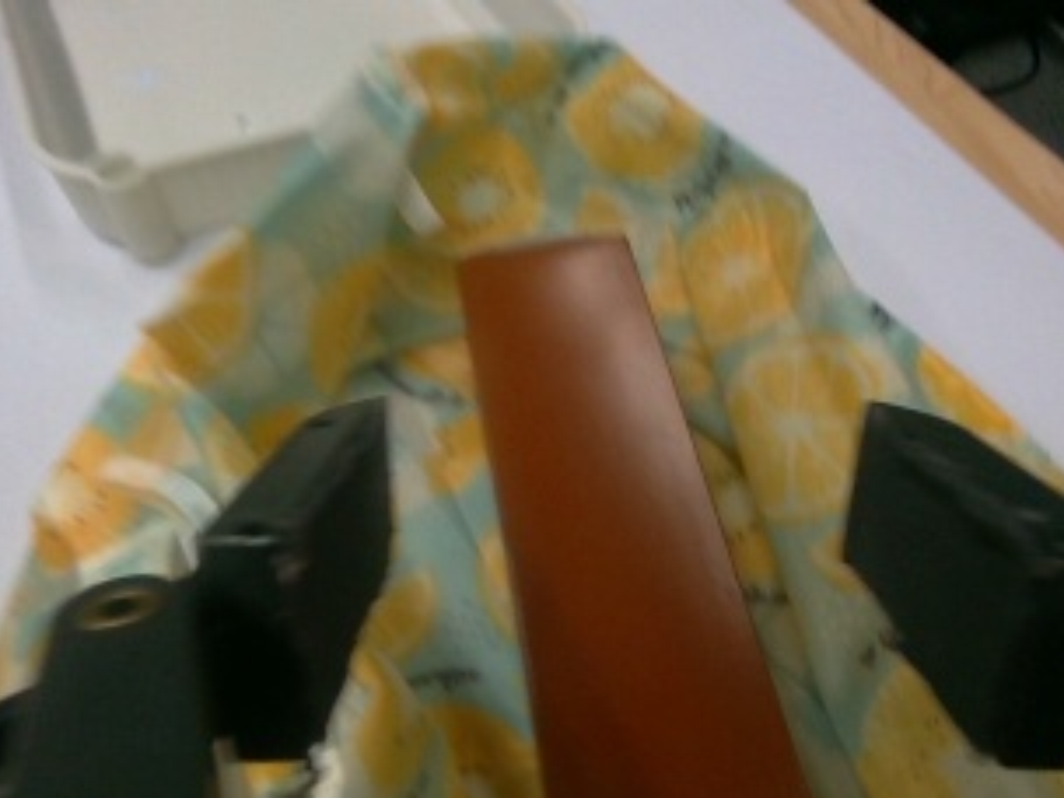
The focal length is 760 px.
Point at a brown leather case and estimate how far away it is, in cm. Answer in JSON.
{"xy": [663, 736], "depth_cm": 14.5}
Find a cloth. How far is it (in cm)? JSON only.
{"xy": [491, 145], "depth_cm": 25.0}
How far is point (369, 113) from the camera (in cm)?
19.1
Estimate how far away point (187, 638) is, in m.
0.061
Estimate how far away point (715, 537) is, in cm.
16.8
